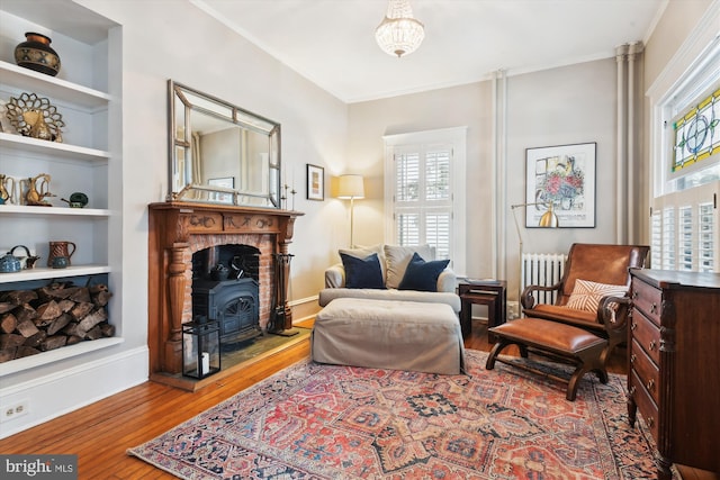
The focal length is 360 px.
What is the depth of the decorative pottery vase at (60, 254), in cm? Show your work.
Edge pixels: (48, 250), (76, 250)
True size ≈ 18.1 cm
Apparent size = 76 − 48 = 28 px
Distance = focal length × true size ÷ apparent size = 360 × 18.1 ÷ 28 = 232.7 cm
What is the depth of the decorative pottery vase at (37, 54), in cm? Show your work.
Edge pixels: (14, 48), (60, 63)
True size ≈ 29.7 cm
Apparent size = √((60 − 14)² + (63 − 48)²) = 48 px
Distance = focal length × true size ÷ apparent size = 360 × 29.7 ÷ 48 = 222.8 cm
